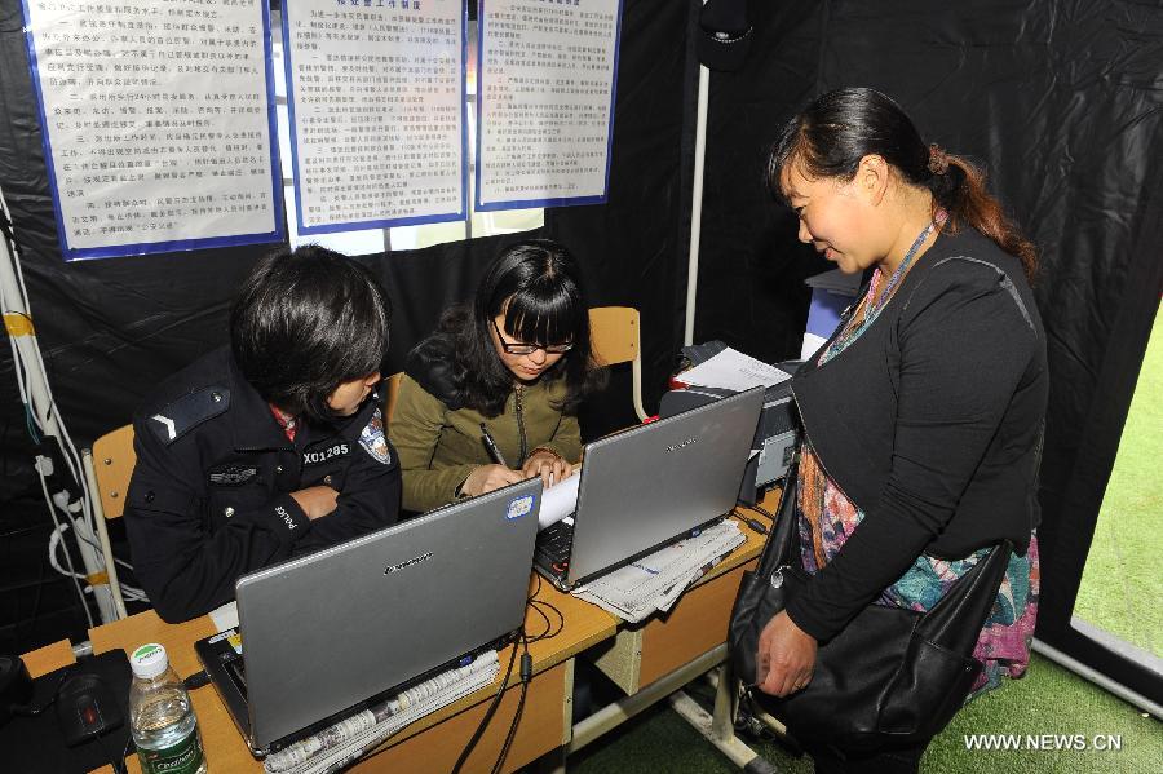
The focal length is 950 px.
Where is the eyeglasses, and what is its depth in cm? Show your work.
Pixel: (529, 346)
Opposite edges: (496, 339), (573, 348)
Span in the image = √((573 − 496)² + (348 − 339)²) = 78 px
Actual span ≈ 11.8 cm
Depth = focal length × actual span / span in the image = 950 × 11.8 / 78 = 143.7 cm
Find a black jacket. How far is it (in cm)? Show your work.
Pixel: (931, 425)
Opposite edges: (826, 638), (996, 247)
Span in the image = √((996 − 826)² + (638 − 247)²) = 426 px
Actual span ≈ 46.0 cm
Depth = focal length × actual span / span in the image = 950 × 46.0 / 426 = 102.6 cm
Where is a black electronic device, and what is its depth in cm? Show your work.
Pixel: (765, 430)
Opposite edges: (682, 348), (787, 465)
Span in the image = √((787 − 682)² + (465 − 348)²) = 157 px
Actual span ≈ 25.1 cm
Depth = focal length × actual span / span in the image = 950 × 25.1 / 157 = 151.9 cm
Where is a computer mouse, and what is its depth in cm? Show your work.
Pixel: (87, 708)
Opposite edges: (84, 741), (87, 673)
Span in the image = √((87 − 84)² + (741 − 673)²) = 68 px
Actual span ≈ 7.4 cm
Depth = focal length × actual span / span in the image = 950 × 7.4 / 68 = 103.4 cm
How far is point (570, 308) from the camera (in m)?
1.422
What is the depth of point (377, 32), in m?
1.779
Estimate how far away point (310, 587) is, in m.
0.872
